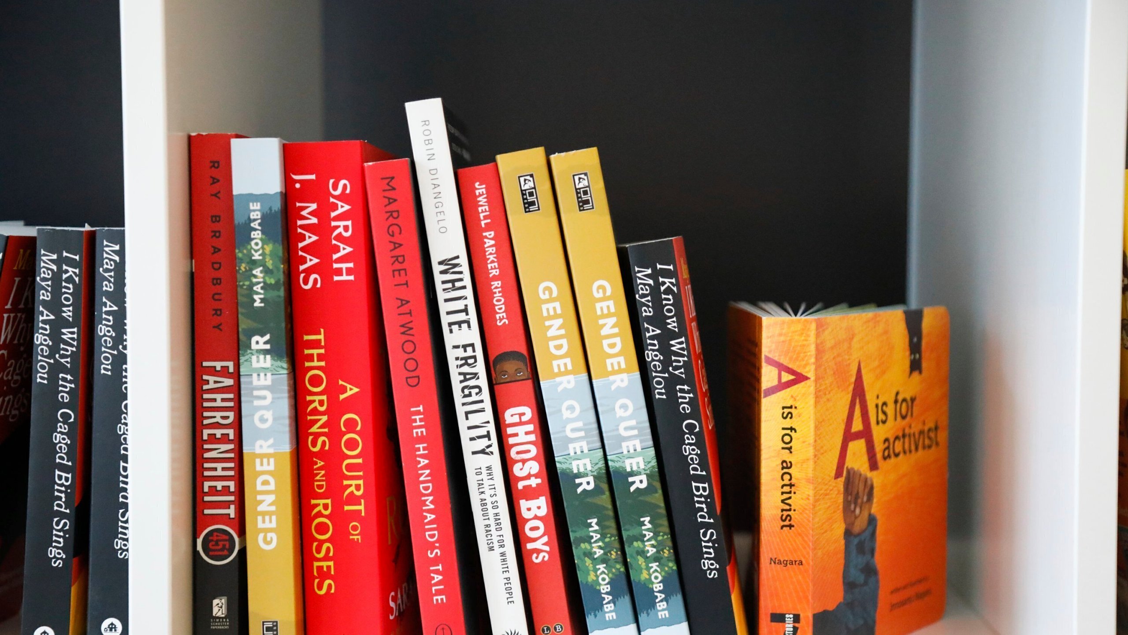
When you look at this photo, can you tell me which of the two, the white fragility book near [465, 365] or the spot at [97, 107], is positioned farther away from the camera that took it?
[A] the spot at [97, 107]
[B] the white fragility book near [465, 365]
[A]
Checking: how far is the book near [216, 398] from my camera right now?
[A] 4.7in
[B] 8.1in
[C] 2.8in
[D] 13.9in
[D]
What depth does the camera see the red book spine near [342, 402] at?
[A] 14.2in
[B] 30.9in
[A]
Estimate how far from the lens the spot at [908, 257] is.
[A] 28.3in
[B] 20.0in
[B]
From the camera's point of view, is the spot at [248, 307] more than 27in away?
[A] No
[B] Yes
[A]
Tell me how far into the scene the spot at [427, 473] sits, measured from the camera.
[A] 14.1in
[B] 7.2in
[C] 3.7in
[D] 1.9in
[A]
